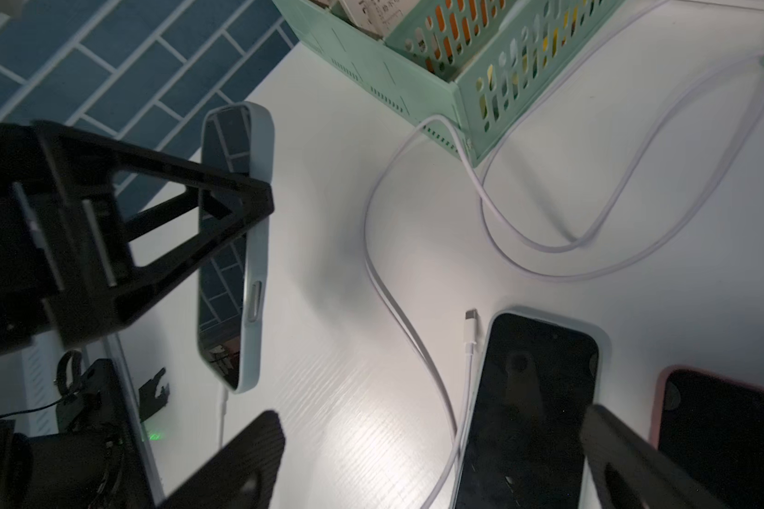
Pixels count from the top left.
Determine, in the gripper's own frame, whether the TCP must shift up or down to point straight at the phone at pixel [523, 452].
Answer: Down.
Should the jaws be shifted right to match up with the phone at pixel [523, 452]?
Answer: Yes.
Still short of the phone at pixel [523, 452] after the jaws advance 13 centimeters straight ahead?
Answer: No.
